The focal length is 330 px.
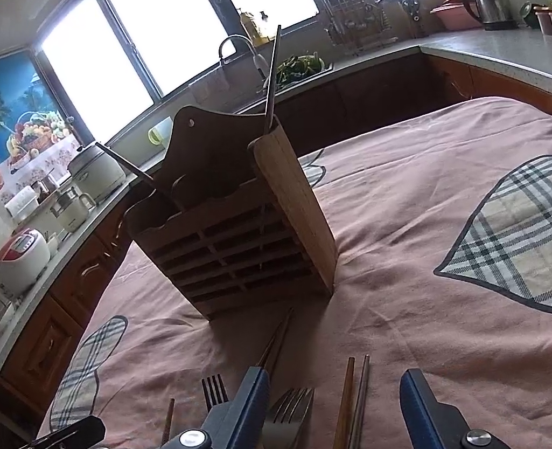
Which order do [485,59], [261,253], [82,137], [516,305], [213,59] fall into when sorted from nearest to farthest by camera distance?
1. [516,305]
2. [261,253]
3. [485,59]
4. [213,59]
5. [82,137]

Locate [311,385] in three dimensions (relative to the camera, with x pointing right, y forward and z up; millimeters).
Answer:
(22, 200, -105)

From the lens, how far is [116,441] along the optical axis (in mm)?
240

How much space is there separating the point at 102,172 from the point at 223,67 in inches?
33.36

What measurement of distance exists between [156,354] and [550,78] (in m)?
0.627

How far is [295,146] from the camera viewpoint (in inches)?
53.27

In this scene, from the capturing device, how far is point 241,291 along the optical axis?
0.290 m

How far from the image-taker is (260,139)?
22.3 cm

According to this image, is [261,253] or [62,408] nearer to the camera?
[261,253]

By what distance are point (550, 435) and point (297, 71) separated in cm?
150.4

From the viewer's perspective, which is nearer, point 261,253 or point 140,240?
point 261,253

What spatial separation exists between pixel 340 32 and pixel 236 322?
4.950ft

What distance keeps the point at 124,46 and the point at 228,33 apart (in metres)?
0.731

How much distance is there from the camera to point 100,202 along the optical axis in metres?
1.609

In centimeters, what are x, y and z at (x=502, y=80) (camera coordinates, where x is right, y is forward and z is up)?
(42.8, 51.0, 31.9)

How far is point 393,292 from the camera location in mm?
231

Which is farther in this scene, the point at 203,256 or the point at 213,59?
the point at 213,59

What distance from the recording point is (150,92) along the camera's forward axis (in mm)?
2017

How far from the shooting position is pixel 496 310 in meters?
0.170

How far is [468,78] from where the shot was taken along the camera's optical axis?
706 millimetres

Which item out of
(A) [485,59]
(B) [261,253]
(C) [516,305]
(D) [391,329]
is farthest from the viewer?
(A) [485,59]

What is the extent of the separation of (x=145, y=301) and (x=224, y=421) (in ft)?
1.305

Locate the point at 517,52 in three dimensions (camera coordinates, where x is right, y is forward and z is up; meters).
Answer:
(0.483, 0.507, 0.411)
